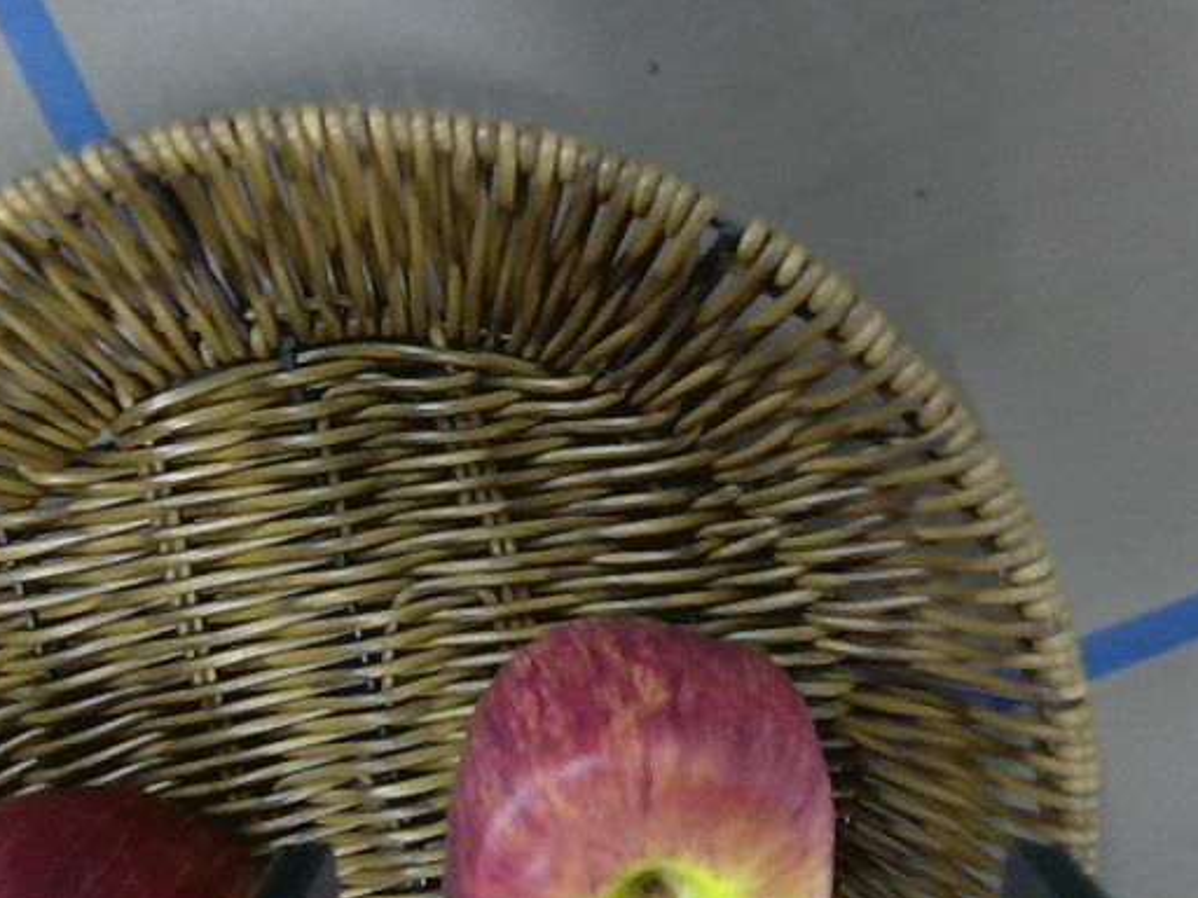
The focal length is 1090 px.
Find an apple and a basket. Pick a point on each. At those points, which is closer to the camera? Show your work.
Apple: at (639, 824), depth ≈ 15.9 cm
Basket: at (218, 443), depth ≈ 20.9 cm
Depths: 15.9 < 20.9
Closer to the camera: apple
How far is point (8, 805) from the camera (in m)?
0.194
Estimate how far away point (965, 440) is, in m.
0.173
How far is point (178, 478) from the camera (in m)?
0.211
